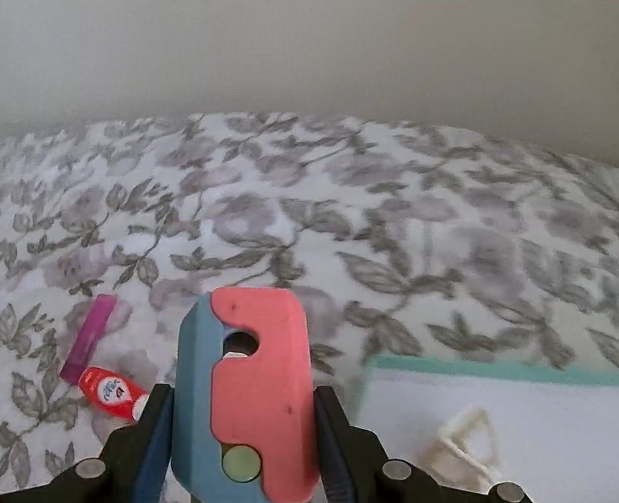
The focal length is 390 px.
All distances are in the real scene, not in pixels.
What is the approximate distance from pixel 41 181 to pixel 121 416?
1.331 feet

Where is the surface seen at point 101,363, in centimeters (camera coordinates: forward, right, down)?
(25.8, -15.5, 8.3)

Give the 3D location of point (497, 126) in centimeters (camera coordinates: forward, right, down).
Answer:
(43.1, 23.7, -15.6)

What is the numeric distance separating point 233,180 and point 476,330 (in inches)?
10.51

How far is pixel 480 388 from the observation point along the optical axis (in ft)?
0.72

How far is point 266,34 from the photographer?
0.43 metres

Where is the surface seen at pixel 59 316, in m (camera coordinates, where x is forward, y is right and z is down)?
(0.291, -0.217, 0.054)

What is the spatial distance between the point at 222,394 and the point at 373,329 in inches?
6.98

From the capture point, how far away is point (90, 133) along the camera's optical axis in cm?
53.0

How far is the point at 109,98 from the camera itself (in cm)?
53.8

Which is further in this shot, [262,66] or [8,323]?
[262,66]

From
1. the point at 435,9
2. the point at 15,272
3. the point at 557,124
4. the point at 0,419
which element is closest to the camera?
the point at 0,419

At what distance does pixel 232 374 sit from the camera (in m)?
0.10

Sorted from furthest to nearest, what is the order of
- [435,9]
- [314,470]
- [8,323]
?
[435,9] → [8,323] → [314,470]

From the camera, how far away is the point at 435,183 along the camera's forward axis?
1.182ft

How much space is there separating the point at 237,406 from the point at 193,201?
0.990 ft

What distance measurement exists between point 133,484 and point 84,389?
0.21 metres

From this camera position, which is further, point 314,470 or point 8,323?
point 8,323

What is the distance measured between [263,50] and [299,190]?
21.7 cm

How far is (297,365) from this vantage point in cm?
10.9

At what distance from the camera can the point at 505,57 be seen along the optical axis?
375mm

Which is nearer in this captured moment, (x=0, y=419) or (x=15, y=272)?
(x=0, y=419)

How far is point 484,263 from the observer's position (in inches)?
11.41
